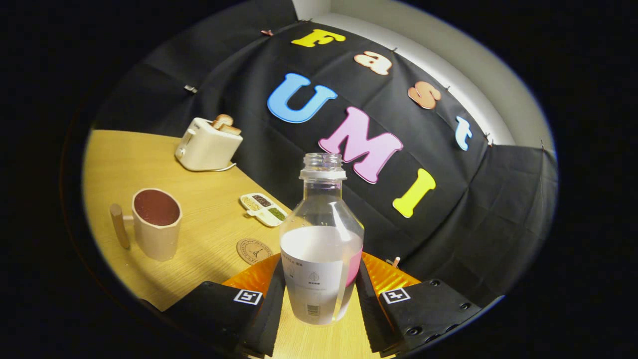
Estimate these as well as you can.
bottle pixel: <321, 249>
pixel of the round coaster: <254, 251>
